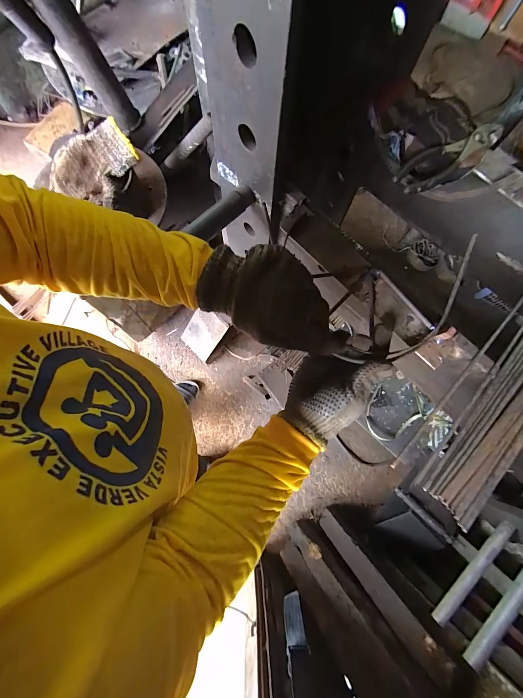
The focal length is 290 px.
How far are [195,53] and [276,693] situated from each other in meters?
1.117

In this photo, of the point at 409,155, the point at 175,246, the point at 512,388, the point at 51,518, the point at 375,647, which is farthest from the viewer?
the point at 375,647

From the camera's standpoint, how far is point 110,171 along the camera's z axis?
44.9 centimetres

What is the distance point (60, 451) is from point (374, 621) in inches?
38.09

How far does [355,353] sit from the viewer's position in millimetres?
364

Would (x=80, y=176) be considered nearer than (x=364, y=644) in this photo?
Yes

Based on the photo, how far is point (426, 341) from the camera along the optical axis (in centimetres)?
36.3

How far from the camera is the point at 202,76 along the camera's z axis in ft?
1.540

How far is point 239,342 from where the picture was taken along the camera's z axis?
132.6 centimetres

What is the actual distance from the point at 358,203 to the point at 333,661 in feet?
5.884

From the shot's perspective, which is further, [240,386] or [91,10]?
[240,386]

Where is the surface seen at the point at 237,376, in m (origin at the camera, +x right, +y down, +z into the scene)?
(-0.107, 0.125, 1.313)

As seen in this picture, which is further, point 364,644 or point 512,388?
point 364,644

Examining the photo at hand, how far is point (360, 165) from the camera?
2.151 ft

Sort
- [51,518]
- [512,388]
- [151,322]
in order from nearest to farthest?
[51,518] < [512,388] < [151,322]

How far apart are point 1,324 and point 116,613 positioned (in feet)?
0.663

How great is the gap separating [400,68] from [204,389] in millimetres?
1161

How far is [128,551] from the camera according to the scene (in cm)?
21.7

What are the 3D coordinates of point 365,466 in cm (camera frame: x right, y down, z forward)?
(43.9, 49.8, 123.4)

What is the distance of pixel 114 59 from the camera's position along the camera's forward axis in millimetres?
639

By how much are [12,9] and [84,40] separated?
0.090 meters

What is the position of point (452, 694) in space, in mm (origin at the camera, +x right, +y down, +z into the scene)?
(402, 725, 613)

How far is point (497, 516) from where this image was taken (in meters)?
0.628
